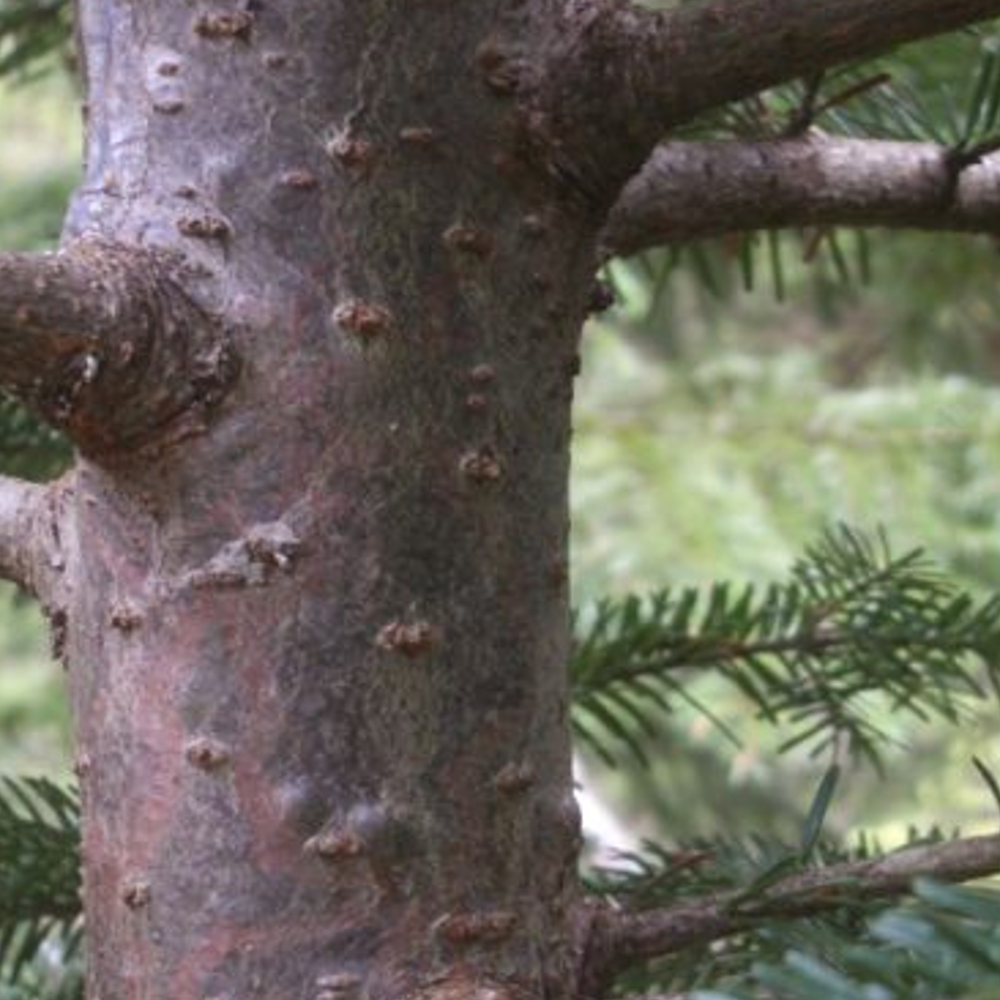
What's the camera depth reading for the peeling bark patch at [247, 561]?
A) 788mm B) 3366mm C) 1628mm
A
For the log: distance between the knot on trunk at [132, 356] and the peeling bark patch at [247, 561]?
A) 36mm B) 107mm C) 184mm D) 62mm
D
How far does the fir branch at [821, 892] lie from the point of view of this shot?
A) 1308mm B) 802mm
B
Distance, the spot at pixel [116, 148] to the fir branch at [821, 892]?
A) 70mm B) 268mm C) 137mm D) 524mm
B
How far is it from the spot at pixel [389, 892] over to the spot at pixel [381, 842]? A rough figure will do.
13mm
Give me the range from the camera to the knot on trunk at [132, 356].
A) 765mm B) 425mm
A
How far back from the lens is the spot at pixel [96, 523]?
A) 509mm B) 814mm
B
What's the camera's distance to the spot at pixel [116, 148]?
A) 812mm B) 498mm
A
